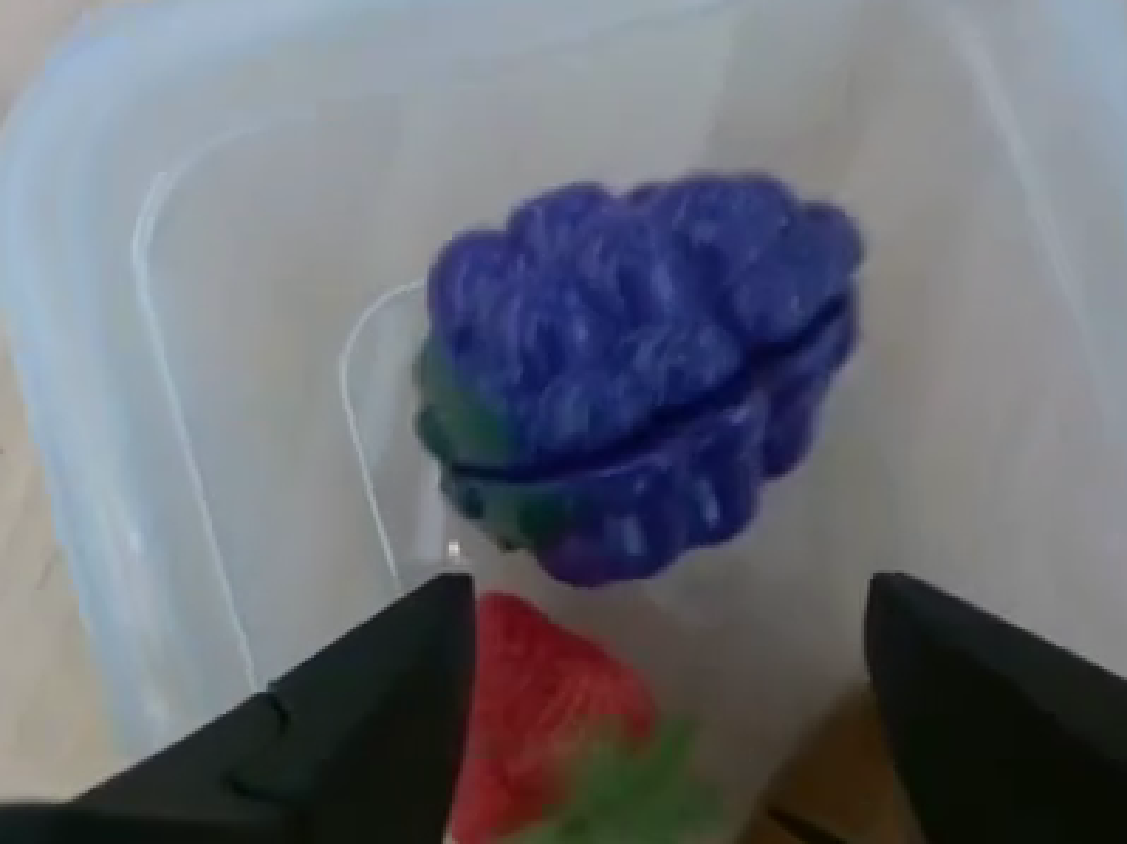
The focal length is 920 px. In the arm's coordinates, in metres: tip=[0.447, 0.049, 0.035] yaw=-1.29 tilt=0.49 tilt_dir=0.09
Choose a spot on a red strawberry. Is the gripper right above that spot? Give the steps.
Red strawberry: pixel (546, 738)
Where the gripper would land: (638, 612)
Gap right in the image ≈ -0.015 m
Gap up in the image ≈ -0.015 m
Image right, in the arm's axes = (cos(yaw), sin(yaw)) = (cos(-1.29), sin(-1.29)) = (0.277, -0.961)
Image up, in the arm's axes = (-sin(yaw), cos(yaw)) = (0.961, 0.277)
Move = gap right * image right + gap up * image up = -0.015 * (0.277, -0.961) + (-0.015) * (0.961, 0.277) = (-0.019, 0.010) m
Goal = tip + move = (0.447, 0.049) + (-0.019, 0.010) = (0.428, 0.059) m
Distance to move = sqrt((-0.019)^2 + 0.010^2) = 0.021 m
Lined up (within 0.02 m)? 0.021 >= 0.02, so no
